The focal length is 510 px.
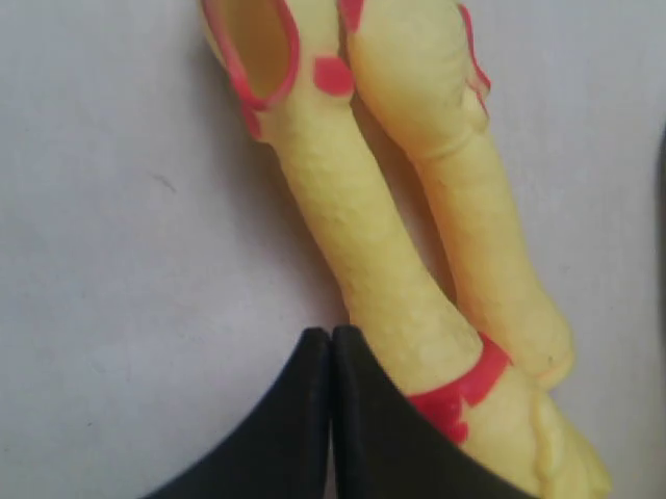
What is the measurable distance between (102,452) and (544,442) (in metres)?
0.131

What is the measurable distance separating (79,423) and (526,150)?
189 millimetres

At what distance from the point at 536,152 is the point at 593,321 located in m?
0.085

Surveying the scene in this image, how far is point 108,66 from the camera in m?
0.152

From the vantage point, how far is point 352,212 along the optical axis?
141mm

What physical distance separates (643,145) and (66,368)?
0.248 meters

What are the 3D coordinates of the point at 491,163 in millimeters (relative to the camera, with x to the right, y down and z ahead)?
(52, -21, 168)

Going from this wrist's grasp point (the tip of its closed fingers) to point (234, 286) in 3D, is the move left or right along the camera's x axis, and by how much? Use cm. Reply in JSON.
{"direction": "left", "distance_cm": 3.2}

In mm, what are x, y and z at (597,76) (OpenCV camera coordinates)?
(114, -65, 221)

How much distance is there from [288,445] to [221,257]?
104 mm

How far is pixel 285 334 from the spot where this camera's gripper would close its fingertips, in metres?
0.062

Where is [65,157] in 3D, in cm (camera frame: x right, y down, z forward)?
(-7.7, -2.0, 15.0)

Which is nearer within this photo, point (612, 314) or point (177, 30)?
point (177, 30)

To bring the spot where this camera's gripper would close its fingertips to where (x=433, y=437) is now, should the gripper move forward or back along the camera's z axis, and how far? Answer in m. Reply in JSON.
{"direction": "back", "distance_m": 0.047}

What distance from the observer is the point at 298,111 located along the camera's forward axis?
5.09 inches

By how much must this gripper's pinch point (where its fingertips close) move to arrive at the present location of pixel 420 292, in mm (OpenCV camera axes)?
(26, -13, 26)

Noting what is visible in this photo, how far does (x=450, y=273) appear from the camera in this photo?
189 millimetres

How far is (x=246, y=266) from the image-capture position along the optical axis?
172mm

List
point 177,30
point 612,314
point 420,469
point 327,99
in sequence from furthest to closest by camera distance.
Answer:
point 612,314 > point 177,30 > point 327,99 > point 420,469

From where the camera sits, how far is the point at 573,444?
14.0 centimetres

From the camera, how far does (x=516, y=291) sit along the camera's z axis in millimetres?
170

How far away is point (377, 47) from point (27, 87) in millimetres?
99

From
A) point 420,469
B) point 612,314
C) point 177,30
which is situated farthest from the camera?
point 612,314

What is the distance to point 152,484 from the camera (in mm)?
169

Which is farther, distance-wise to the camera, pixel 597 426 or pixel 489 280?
pixel 597 426

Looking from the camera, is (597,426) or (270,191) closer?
(270,191)

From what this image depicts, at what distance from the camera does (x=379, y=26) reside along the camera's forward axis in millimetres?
145
